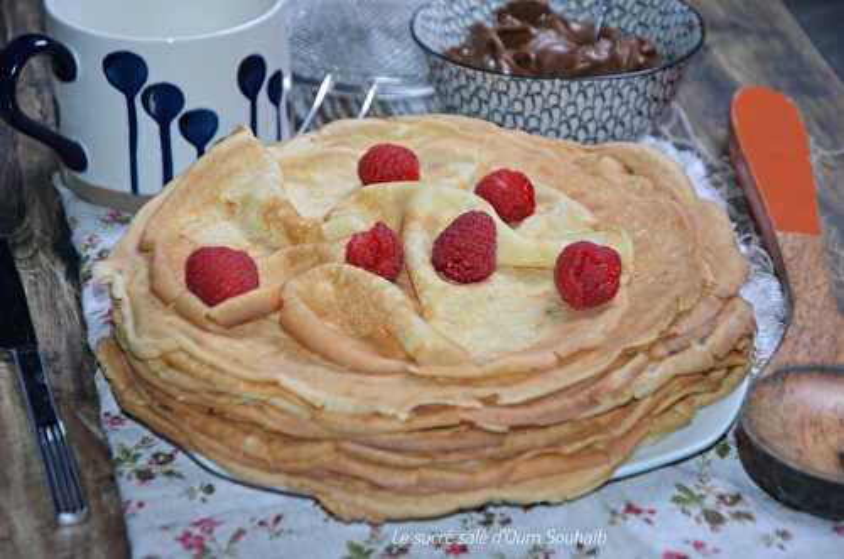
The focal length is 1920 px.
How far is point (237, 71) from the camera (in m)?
0.87
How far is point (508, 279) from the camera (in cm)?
74.2
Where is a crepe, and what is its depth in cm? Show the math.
Location: (422, 335)
Opposite edges: (119, 325), (752, 314)
Apparent span = √((752 − 119)² + (325 − 314)²) = 633 px
Physical span ≈ 23.5 cm
Depth = focal length × physical span ÷ apparent span = 1920 × 23.5 ÷ 633 = 71.3 cm
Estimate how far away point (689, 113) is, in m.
1.03
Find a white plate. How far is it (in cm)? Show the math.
Location: (640, 461)
Opposite edges: (189, 456), (726, 431)
Apparent span = √((726 − 189)² + (456 − 431)²) = 538 px
Physical span ≈ 20.0 cm
Depth = focal length × physical span ÷ apparent span = 1920 × 20.0 ÷ 538 = 71.4 cm
